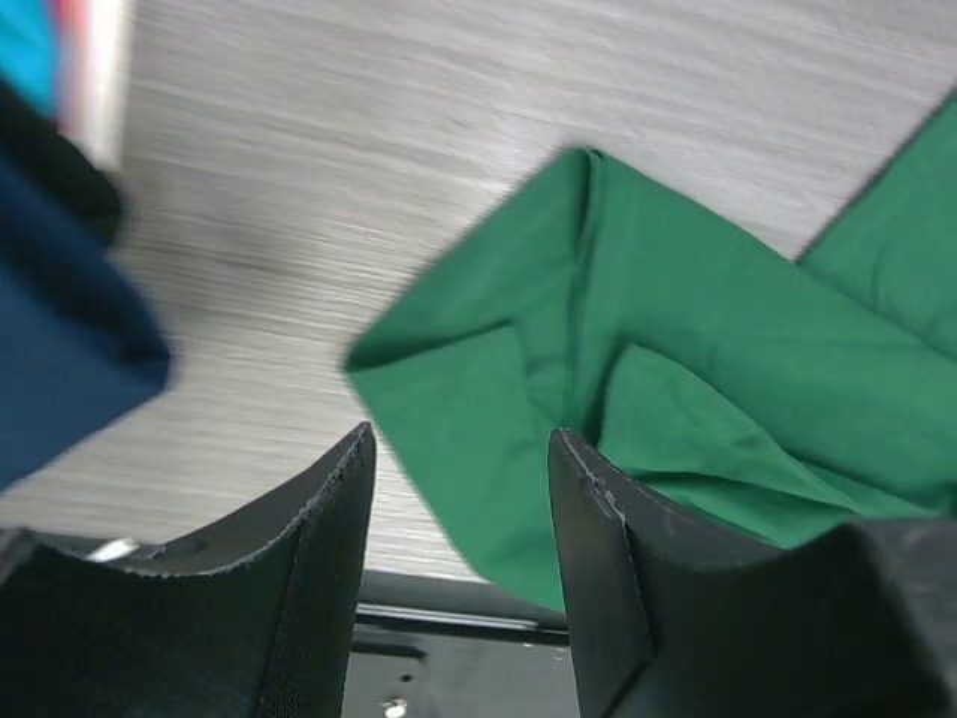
If the gripper were to line up with the green cloth @ (x=606, y=310), would it shift left or right?
[A] right
[B] left
[A]
tcp to the green cloth @ (x=606, y=310) along the approach axis, how far
[A] 1.5 centimetres
[B] 13.2 centimetres
[C] 6.5 centimetres
[D] 3.2 centimetres
[B]
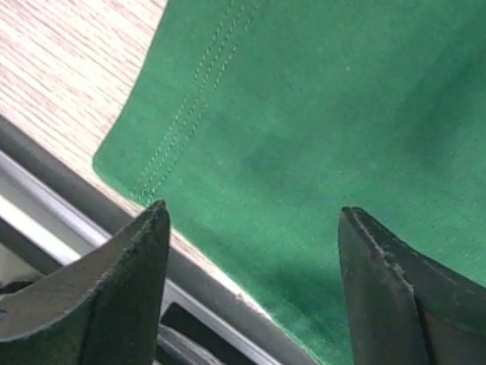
If the gripper were to line up with the green cloth @ (x=437, y=22), would it shift left or right?
[A] left
[B] right
[B]
tcp to the green cloth @ (x=437, y=22) along the approach axis, how far
[A] 0.7 centimetres
[B] 3.2 centimetres
[C] 6.6 centimetres
[D] 1.5 centimetres
[B]
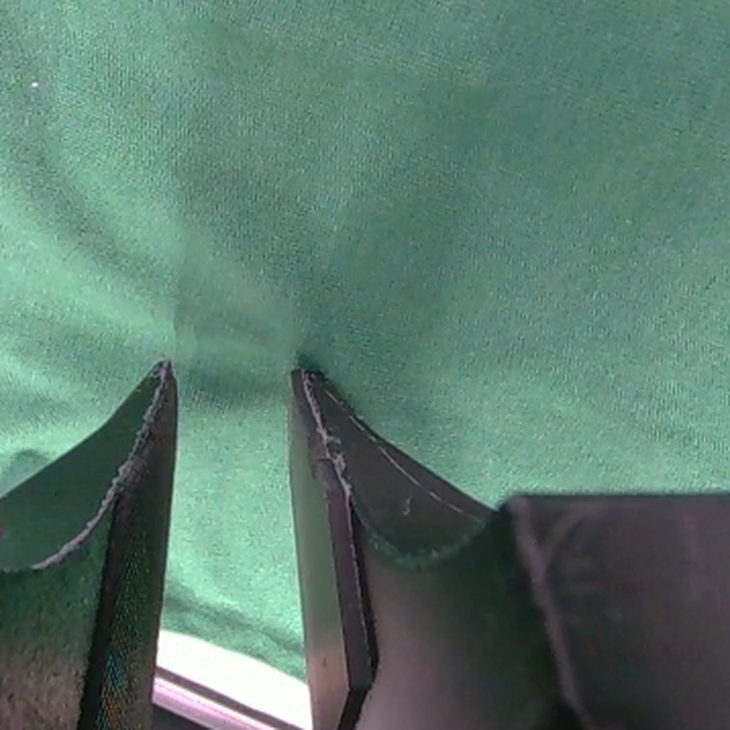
If the gripper were to line up with the green cloth @ (x=492, y=105), would it shift left or right?
[A] right
[B] left
[A]
tcp to the green cloth @ (x=492, y=105) along the approach axis, how far
Measure in centimetres.
1.1 centimetres
